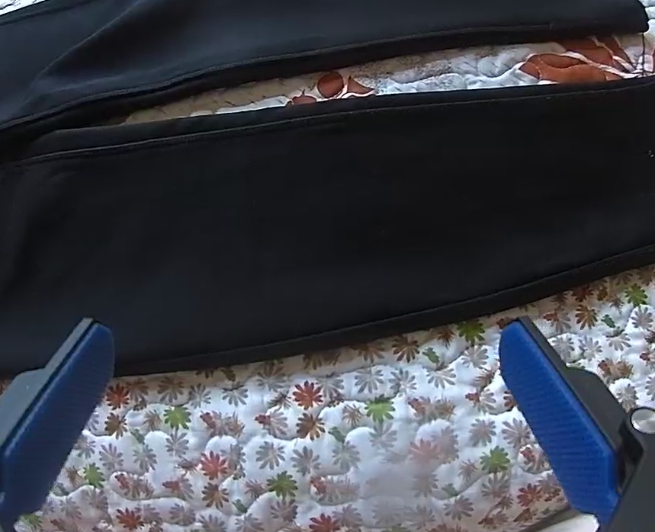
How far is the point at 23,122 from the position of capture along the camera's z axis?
0.256 meters

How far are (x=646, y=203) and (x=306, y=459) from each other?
0.737ft

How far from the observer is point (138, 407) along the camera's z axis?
0.220 meters

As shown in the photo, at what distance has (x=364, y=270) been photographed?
0.746 feet

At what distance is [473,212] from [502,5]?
0.151 m

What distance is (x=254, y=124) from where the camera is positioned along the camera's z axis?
0.247 metres

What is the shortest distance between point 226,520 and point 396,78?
0.259m

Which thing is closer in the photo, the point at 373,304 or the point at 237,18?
the point at 373,304

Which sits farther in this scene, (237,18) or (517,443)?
(237,18)

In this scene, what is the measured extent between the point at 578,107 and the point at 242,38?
214mm

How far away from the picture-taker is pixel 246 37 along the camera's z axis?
0.271 meters

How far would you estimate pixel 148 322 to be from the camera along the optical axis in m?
0.228

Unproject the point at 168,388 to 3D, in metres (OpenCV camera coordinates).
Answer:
(-0.080, 0.064, 0.224)

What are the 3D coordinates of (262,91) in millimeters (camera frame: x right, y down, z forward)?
(-39, -104, 266)

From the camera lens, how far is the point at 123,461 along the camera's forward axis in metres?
0.210

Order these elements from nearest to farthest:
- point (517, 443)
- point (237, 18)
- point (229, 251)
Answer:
point (517, 443)
point (229, 251)
point (237, 18)

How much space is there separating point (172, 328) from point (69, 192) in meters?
0.108

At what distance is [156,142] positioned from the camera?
0.250 metres

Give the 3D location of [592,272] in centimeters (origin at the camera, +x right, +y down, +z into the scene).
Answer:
(13.7, 0.8, 21.6)

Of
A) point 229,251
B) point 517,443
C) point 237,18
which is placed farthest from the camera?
point 237,18

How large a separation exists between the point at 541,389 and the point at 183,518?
0.605 feet

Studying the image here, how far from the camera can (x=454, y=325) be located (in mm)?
225

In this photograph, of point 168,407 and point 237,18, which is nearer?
point 168,407
